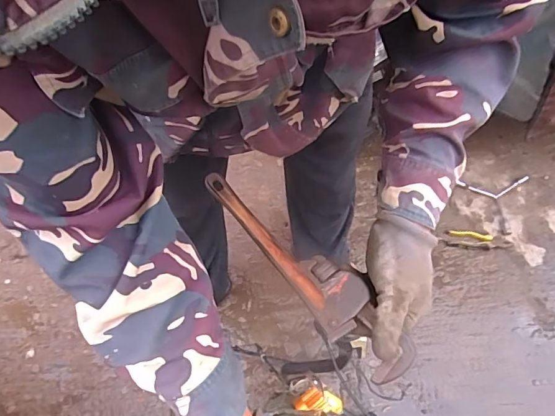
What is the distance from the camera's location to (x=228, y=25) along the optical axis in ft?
0.750

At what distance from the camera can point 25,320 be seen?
1.248 m

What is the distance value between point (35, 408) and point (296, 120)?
1.065 meters

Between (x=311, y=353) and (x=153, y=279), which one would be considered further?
(x=311, y=353)

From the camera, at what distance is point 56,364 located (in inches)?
46.68

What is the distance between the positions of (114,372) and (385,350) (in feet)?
3.294

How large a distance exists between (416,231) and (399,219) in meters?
0.020

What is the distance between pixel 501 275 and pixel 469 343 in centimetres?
23.2

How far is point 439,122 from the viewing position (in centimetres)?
40.4

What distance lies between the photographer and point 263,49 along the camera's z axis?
23.0 cm

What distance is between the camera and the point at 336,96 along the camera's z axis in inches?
24.26

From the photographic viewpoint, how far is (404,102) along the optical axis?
0.425 meters

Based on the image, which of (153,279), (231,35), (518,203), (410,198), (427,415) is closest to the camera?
(231,35)

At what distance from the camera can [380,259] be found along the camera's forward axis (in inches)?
16.13

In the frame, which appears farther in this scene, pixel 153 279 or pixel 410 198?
pixel 410 198

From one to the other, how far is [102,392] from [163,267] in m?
0.955

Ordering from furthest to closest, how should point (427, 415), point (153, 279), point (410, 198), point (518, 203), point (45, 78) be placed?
point (518, 203)
point (427, 415)
point (410, 198)
point (153, 279)
point (45, 78)

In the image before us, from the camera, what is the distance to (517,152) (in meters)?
1.463

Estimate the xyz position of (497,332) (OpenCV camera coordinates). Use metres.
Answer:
(0.607, 0.344, 1.179)

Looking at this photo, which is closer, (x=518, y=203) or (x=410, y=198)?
(x=410, y=198)

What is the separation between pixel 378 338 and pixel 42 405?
43.47 inches

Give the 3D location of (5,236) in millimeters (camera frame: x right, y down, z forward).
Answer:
(-887, 94, 1391)

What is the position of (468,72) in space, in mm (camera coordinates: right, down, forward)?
(177, -126, 396)
